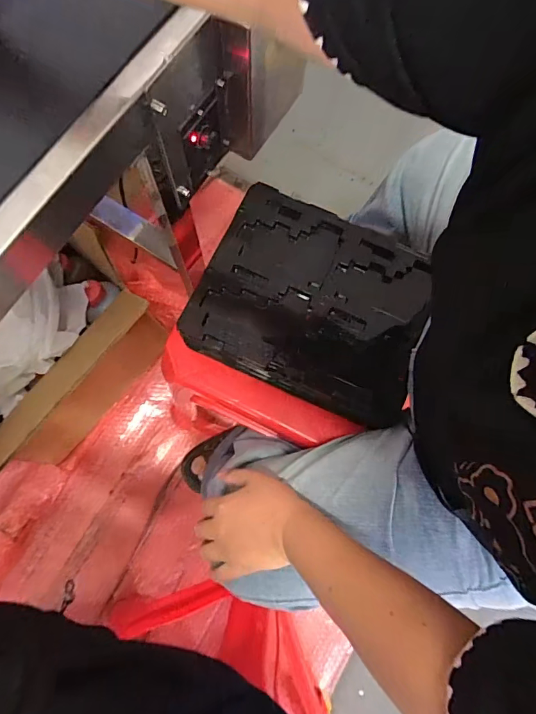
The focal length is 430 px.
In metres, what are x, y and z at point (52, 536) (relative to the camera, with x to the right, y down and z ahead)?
(-0.477, 0.398, 0.948)

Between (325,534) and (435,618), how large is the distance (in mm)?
105

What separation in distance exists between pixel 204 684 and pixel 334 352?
37.9 centimetres

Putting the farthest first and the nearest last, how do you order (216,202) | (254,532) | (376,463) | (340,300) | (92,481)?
1. (216,202)
2. (92,481)
3. (340,300)
4. (376,463)
5. (254,532)

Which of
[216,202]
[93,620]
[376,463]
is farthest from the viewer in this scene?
[216,202]

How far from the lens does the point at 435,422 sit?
430 millimetres

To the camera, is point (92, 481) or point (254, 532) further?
point (92, 481)

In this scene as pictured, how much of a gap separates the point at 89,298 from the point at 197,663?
59.3cm

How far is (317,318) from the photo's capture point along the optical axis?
20.34 inches

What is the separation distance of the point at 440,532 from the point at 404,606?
14.0 cm

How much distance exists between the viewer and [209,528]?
1.487ft

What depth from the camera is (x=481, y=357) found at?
414 millimetres

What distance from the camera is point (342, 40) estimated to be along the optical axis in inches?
9.20

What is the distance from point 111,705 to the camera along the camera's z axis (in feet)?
1.251

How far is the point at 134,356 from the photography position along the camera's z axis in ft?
3.066

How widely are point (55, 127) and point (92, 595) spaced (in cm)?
87.1

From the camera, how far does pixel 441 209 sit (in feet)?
1.888

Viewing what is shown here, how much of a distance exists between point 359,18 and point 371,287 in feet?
1.074

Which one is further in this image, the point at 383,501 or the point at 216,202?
the point at 216,202

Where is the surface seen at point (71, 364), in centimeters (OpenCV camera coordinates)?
(-30.9, 1.2, 67.2)

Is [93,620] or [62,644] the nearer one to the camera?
[62,644]

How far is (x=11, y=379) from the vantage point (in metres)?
0.717

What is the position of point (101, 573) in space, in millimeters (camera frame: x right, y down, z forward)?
(-353, 461, 908)
